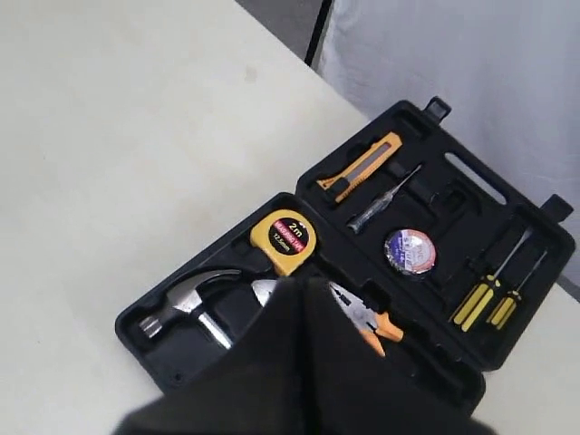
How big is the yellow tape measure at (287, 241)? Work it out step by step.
True size ≈ 5.8 cm
Edge pixels: (266, 217), (304, 260)
Size in the image = √((304 - 266)² + (260 - 217)²) = 57 px
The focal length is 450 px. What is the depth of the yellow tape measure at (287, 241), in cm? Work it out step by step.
Depth = focal length × true size / size in the image = 450 × 5.8 / 57 = 45.8 cm
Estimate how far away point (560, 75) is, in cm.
75.2
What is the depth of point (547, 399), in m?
0.45
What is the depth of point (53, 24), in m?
0.55
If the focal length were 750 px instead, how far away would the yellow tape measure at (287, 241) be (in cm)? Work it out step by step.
Depth = focal length × true size / size in the image = 750 × 5.8 / 57 = 76.3 cm
